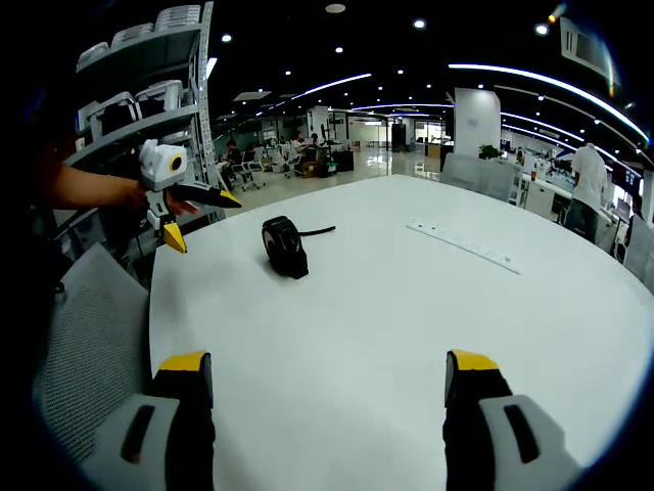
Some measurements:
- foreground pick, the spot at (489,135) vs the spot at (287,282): the spot at (287,282)
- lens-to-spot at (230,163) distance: 4.32 m
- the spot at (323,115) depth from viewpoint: 5.40 m
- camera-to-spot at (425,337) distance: 0.23 m
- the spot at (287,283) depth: 0.34 m
